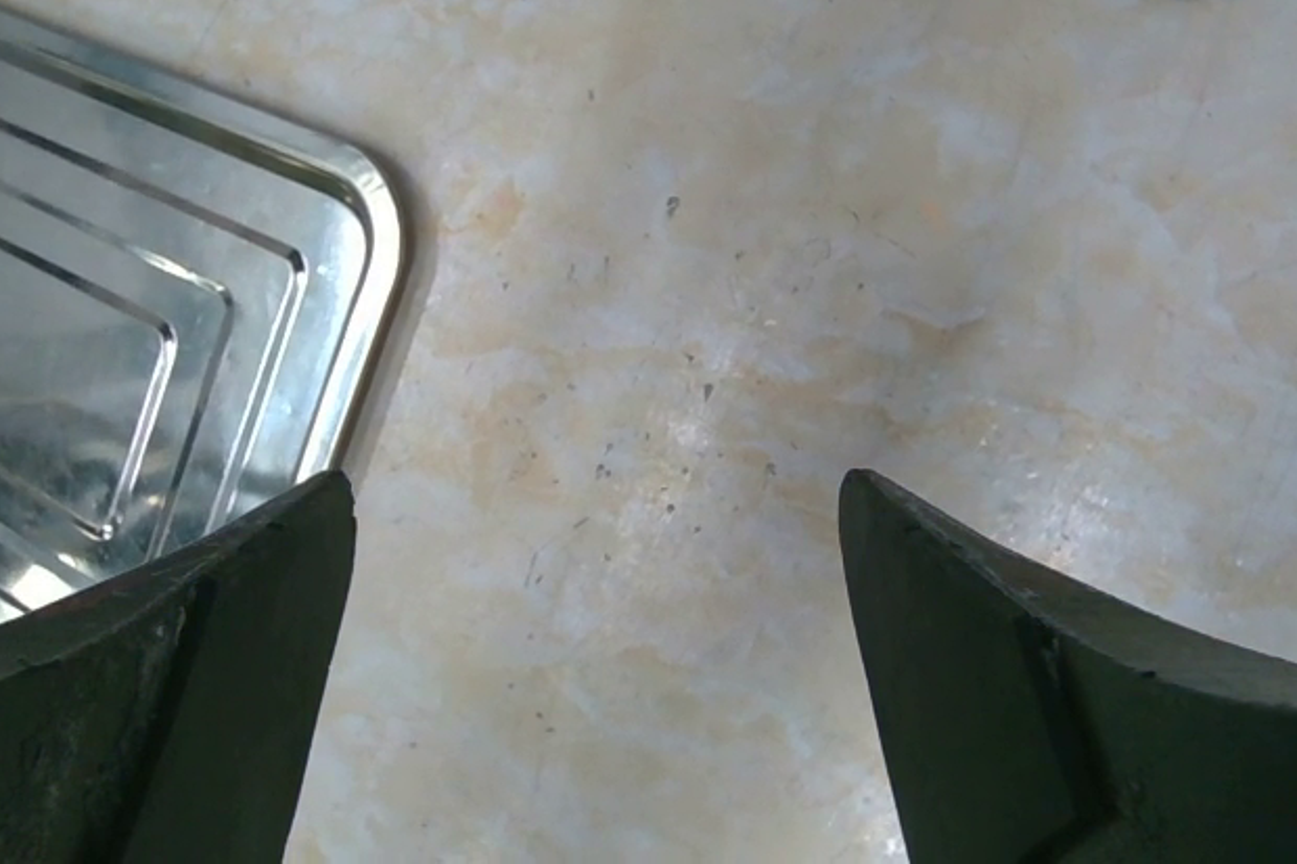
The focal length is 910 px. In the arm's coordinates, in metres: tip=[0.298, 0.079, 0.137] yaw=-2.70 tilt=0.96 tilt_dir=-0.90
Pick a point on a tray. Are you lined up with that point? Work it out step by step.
Tray: at (74, 258)
Going straight down, the gripper lands at: (731, 459)
Error right in the picture ≈ -0.256 m
Error up in the picture ≈ 0.071 m
Picture right, in the arm's axes = (cos(yaw), sin(yaw)) = (cos(-2.70), sin(-2.70)) = (-0.904, -0.427)
Picture up, in the arm's axes = (-sin(yaw), cos(yaw)) = (0.427, -0.904)
Move = error right · picture right + error up · picture up = -0.256 · (-0.904, -0.427) + 0.071 · (0.427, -0.904) = (0.262, 0.045) m
New position = tip + move = (0.298, 0.079) + (0.262, 0.045) = (0.560, 0.124) m
Distance to move = √(0.262² + 0.045²) = 0.266 m
Lined up (within 0.02 m)? 0.266 ≥ 0.02, so no
